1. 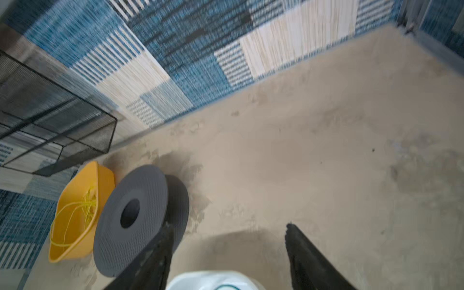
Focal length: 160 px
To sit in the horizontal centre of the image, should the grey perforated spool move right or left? Right.
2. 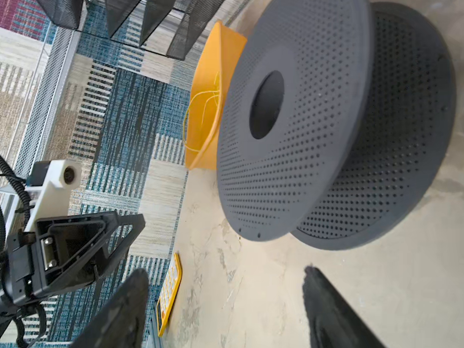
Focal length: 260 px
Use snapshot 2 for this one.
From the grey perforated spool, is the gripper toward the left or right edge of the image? Left.
